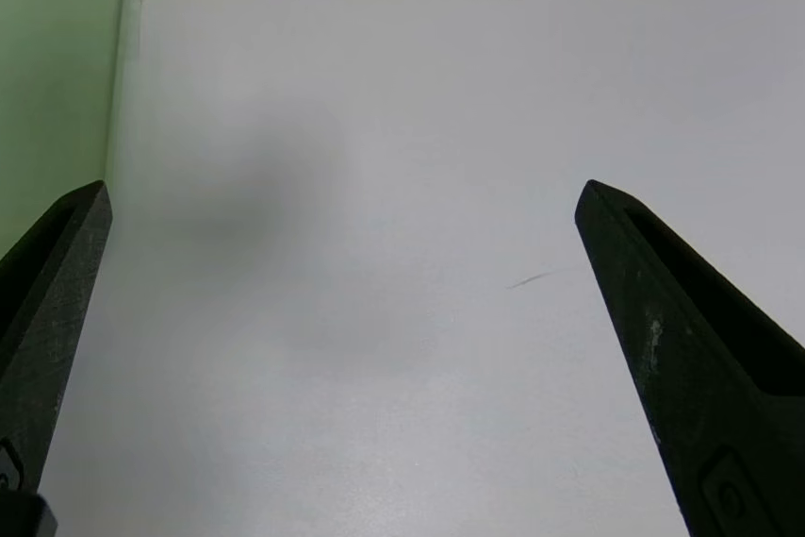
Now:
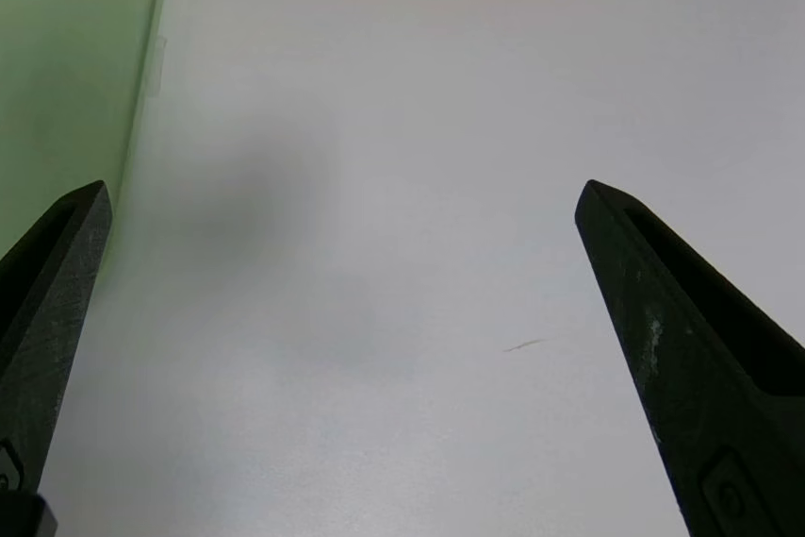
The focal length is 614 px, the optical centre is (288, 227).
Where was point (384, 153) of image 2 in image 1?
[373, 103]
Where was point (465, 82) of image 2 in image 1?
[452, 25]
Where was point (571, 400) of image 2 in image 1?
[581, 339]
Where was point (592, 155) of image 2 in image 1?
[589, 89]
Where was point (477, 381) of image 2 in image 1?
[484, 326]
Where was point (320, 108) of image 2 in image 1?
[306, 63]
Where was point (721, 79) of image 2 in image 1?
[721, 0]
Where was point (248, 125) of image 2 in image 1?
[234, 87]
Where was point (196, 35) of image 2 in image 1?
[174, 0]
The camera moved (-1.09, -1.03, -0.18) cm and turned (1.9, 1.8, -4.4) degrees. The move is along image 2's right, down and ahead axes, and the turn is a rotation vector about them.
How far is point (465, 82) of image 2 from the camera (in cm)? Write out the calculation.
Same point in image 1: (452, 25)
Lens distortion: small
With the camera's turn undone = (452, 25) rotated by (-1.9, -1.8, 4.4) degrees = (444, 61)
Disparity in x = 444 − 465 = -21 px
Pixels from centre = 444 − 288 = 156 px
Depth = (focal length × move right − pixels from centre × move ahead) ÷ disparity = (614 × (-1.09) − 156 × (-0.18)) ÷ (-21) = (-669.26 − (-28.08)) ÷ (-21) = -641.18 ÷ (-21) = 30.5 cm
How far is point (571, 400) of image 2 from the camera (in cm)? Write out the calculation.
Same point in image 1: (581, 339)
Lens distortion: small
With the camera's turn undone = (581, 339) rotated by (-1.9, -1.8, 4.4) degrees = (550, 380)
Disparity in x = 550 − 571 = -21 px
Pixels from centre = 550 − 288 = 262 px
Depth = (focal length × move right − pixels from centre × move ahead) ÷ disparity = (614 × (-1.09) − 262 × (-0.18)) ÷ (-21) = (-669.26 − (-47.16)) ÷ (-21) = -622.1 ÷ (-21) = 29.6 cm
